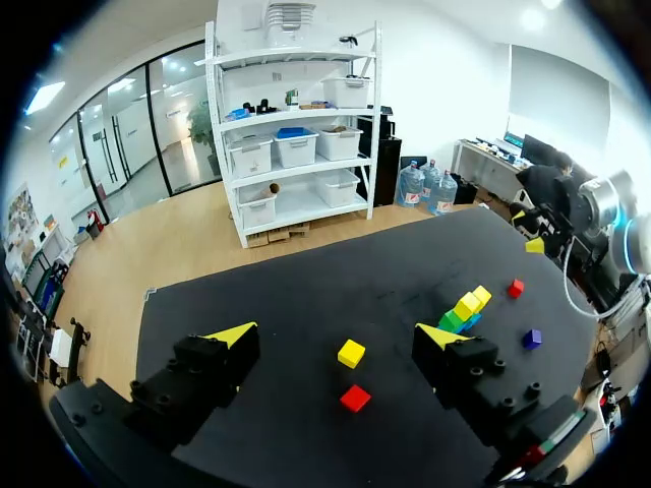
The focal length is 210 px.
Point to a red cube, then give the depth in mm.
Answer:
[355, 398], 234 mm

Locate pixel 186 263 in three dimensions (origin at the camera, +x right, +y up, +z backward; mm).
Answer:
(-1267, -131, -1508)

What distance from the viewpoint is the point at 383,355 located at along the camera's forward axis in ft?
1.020

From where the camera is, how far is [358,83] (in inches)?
44.03

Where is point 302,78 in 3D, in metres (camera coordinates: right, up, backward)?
(-0.269, 1.406, -1.348)

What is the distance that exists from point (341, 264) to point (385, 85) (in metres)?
1.986

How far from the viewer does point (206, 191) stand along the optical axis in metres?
2.537

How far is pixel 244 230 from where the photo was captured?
1.563 m

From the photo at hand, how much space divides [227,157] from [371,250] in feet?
4.448

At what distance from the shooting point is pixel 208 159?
2.477 meters

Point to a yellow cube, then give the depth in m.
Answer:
(351, 354), 0.286 m

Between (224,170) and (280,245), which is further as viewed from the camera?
(280,245)

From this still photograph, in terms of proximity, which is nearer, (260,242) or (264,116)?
(264,116)

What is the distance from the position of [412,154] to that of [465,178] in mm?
1126

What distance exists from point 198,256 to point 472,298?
1900 millimetres

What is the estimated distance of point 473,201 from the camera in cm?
219.2

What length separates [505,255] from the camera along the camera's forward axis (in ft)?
1.612

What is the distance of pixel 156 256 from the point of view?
5.094 feet
